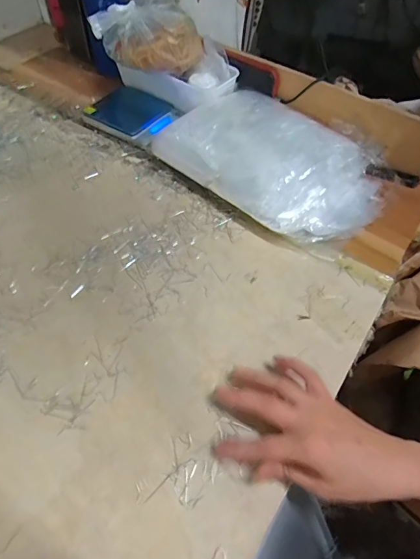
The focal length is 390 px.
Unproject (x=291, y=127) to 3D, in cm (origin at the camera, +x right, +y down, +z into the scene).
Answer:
(11.5, -21.1, 53.9)

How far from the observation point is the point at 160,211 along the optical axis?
20.13 inches

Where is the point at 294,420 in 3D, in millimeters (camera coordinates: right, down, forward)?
(72, 119, 316)

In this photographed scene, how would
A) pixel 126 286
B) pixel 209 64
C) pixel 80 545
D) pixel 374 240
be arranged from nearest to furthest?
pixel 80 545 < pixel 126 286 < pixel 374 240 < pixel 209 64

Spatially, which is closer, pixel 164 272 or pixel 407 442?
pixel 407 442

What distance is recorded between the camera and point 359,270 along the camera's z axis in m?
0.461

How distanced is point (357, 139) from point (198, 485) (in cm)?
49.1

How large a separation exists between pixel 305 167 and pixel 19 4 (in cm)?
64.8

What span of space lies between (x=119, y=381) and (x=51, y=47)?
2.268 ft

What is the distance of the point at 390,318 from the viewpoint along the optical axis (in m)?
0.504

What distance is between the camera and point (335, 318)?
0.425 metres

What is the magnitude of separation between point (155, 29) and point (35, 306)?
41.0 cm

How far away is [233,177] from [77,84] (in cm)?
36.1

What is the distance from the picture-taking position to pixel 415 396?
0.648 metres

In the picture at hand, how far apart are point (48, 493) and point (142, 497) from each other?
0.248ft

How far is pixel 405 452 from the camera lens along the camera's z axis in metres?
0.305

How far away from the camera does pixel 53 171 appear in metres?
0.551

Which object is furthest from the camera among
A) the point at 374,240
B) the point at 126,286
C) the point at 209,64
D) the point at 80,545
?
the point at 209,64

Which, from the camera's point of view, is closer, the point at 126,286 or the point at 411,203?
the point at 126,286

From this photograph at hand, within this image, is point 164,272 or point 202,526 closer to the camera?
point 202,526

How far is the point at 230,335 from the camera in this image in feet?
1.331

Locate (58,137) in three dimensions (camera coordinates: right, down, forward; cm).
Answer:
(-22.1, -20.8, 59.2)

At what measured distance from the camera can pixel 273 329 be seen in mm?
414
